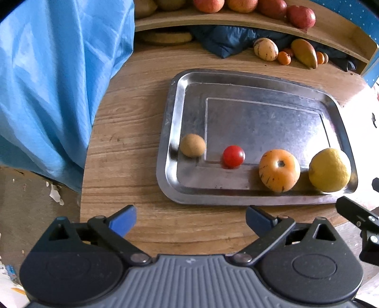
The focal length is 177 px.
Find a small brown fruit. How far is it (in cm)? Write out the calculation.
Location: (192, 148)
Edges: (180, 142), (206, 148)
Span in the image = √((206 − 180)² + (148 − 142)²) = 27 px
Actual span ≈ 3.1 cm
Distance = focal length × actual span / span in the image = 177 × 3.1 / 27 = 20.3 cm
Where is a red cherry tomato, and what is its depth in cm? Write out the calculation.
Location: (233, 157)
Edges: (221, 157), (245, 157)
Span in the image = 245 − 221 = 24 px
Actual span ≈ 2.9 cm
Distance = focal length × actual span / span in the image = 177 × 2.9 / 24 = 21.4 cm
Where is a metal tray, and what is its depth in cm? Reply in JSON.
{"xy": [248, 78], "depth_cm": 25.0}
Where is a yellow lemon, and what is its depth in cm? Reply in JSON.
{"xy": [329, 169], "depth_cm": 15.5}
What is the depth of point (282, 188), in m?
0.17
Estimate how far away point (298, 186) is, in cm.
19.5
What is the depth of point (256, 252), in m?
0.06
